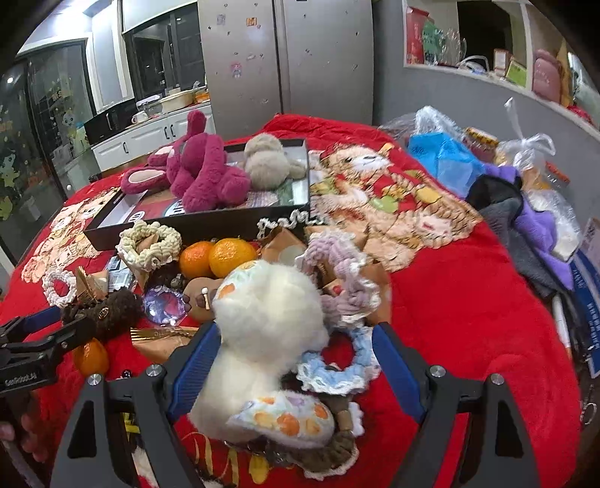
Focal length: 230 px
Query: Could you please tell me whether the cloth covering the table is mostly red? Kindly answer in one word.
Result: Yes
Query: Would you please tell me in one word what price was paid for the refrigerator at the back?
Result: Unknown
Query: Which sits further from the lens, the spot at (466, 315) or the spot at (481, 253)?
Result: The spot at (481, 253).
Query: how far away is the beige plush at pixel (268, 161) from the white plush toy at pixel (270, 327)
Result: Roughly 21.7 cm.
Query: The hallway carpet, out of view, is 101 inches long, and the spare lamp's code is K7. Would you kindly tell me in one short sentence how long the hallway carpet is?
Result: The hallway carpet is 101 inches long.
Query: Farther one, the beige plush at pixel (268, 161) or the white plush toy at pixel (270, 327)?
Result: The beige plush.
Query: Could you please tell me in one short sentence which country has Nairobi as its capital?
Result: Nairobi is the capital of Kenya.
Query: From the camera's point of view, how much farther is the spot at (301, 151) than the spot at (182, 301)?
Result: Roughly 16.4 cm.
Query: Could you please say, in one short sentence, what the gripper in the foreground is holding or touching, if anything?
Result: It seems to have a fluffy white plush toy between its jaws, though I can't be sure they are touching it.
